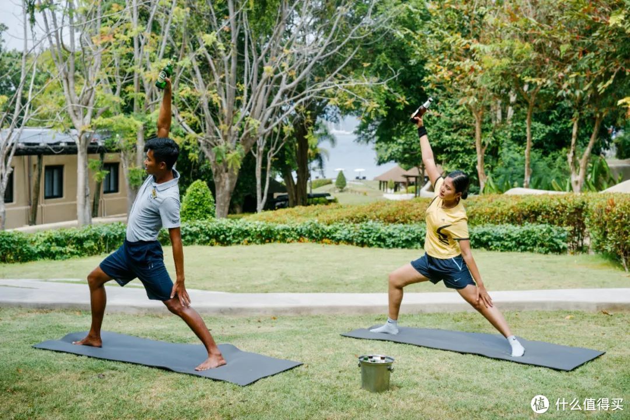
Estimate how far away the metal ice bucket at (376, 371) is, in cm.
517.0
